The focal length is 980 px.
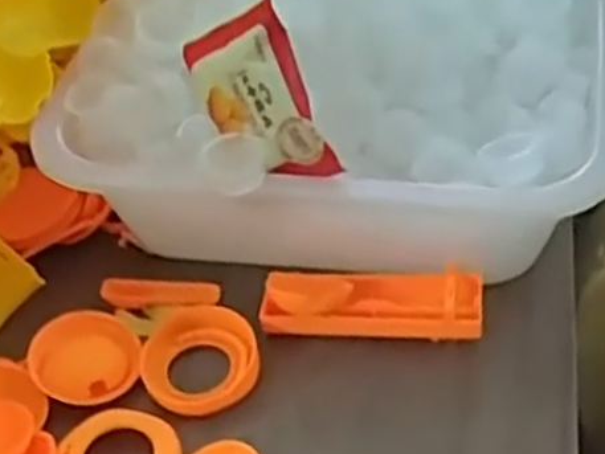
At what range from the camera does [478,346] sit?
476 mm

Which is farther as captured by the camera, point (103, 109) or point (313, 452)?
point (103, 109)

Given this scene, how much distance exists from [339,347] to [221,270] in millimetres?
88

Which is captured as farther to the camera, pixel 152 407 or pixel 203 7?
pixel 203 7

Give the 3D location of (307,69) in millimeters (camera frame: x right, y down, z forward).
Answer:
(3, -79, 492)

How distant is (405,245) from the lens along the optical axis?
18.89 inches

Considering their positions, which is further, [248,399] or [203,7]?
[203,7]

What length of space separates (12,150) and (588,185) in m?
0.326

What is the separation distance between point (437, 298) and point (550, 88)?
123mm

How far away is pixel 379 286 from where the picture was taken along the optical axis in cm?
50.1

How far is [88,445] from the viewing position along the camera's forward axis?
446 mm

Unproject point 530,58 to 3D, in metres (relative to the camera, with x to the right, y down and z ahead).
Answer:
(0.120, -0.089, 0.518)

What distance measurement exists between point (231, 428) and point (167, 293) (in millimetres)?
93

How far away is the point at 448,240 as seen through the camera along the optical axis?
467mm

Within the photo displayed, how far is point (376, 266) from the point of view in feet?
1.651

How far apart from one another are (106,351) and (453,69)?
22.9cm

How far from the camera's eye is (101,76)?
51.9cm

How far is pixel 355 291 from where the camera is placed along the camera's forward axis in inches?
19.47

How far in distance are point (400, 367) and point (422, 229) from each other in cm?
7.1

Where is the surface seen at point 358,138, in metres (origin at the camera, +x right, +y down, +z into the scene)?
(0.027, -0.044, 0.482)

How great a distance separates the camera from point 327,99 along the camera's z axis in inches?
19.25
